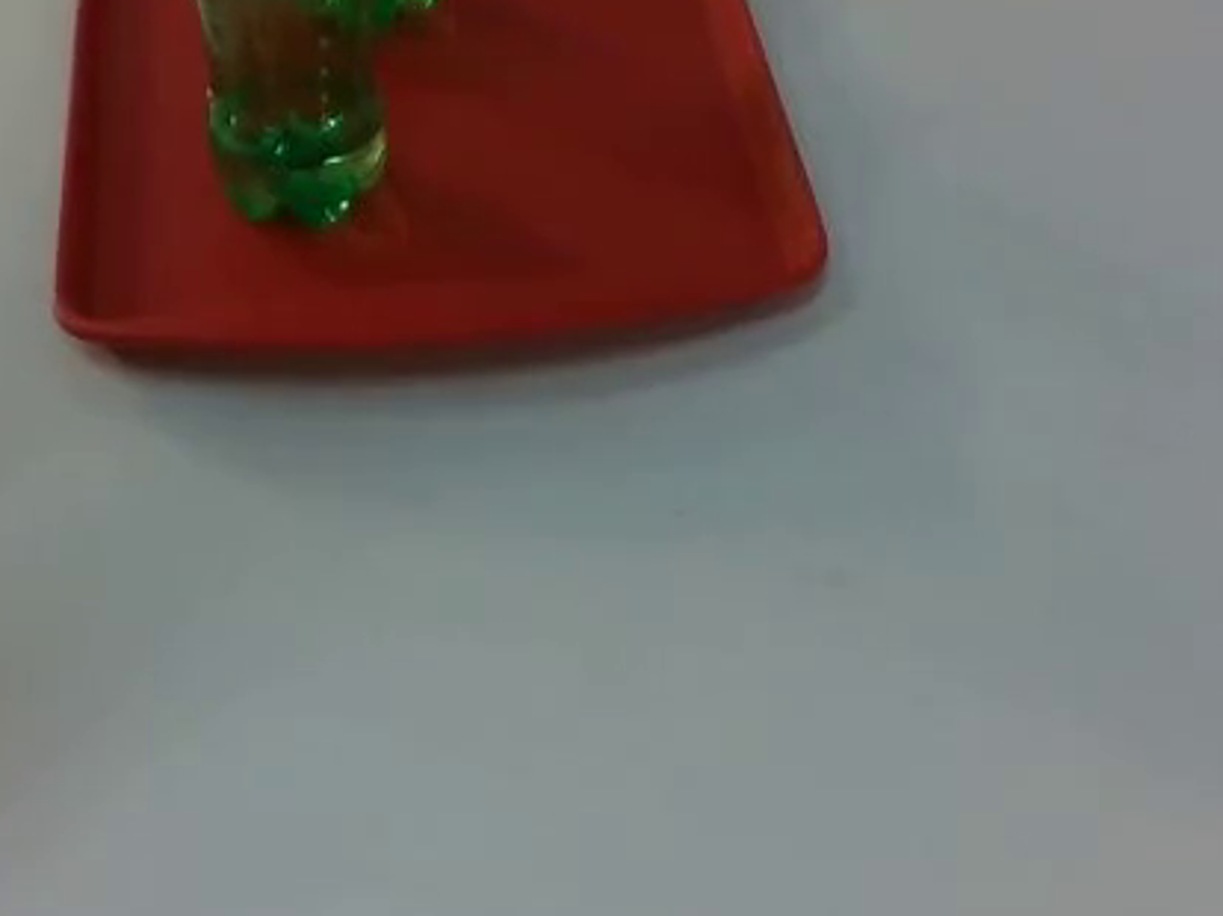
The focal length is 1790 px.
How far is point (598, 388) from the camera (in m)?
0.568
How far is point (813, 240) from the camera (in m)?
0.582
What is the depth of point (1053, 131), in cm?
64.2
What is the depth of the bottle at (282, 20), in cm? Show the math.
Actual span ≈ 5.3 cm
Endpoints: (204, 24), (370, 16)
Span in the image = √((370 - 204)² + (24 - 16)²) = 166 px
Distance from the camera = focal length · actual span / span in the image = 1790 · 5.3 / 166 = 57.2 cm
